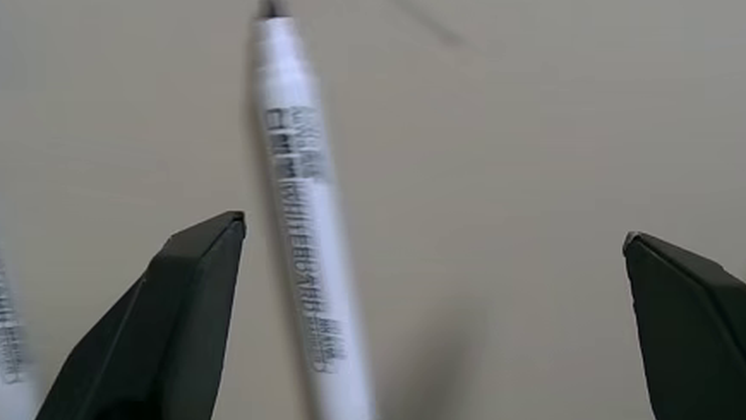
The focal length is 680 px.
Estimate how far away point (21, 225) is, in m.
0.193
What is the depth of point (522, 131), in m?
0.193
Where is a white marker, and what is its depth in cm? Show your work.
Position in the image: (312, 230)
Edge pixels: (282, 232), (341, 221)
Span in the image = √((341 - 282)² + (232 - 221)²) = 60 px
Actual span ≈ 1.7 cm
Depth = focal length × actual span / span in the image = 680 × 1.7 / 60 = 19.3 cm
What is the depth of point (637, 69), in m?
0.191
